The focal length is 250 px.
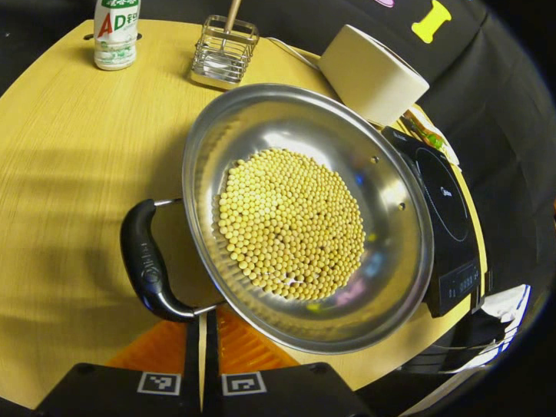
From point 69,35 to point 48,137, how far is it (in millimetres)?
341

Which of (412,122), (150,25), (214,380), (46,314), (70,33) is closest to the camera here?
(214,380)

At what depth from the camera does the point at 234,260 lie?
0.682 feet

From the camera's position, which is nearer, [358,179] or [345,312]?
[345,312]

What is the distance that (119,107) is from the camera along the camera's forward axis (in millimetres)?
226

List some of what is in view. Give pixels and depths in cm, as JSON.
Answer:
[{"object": "white drink bottle", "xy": [115, 20], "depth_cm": 16.8}, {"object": "wooden table", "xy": [34, 186], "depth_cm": 14.2}]

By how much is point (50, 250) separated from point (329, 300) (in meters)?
0.258

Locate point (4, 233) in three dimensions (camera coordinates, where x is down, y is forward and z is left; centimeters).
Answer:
(3.0, 11.0, 22.0)

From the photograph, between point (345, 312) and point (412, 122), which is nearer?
point (345, 312)

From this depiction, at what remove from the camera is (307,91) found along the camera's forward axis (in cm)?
25.8

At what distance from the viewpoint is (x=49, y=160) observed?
158 millimetres

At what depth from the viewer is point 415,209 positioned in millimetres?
294

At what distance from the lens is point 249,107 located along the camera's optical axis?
22.8cm

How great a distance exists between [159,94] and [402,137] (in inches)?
15.70

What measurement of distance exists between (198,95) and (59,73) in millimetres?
219

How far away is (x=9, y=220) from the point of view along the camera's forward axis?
0.382 ft

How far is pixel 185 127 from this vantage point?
259mm

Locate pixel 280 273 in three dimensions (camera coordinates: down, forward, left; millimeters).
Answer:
(67, 222, -5)
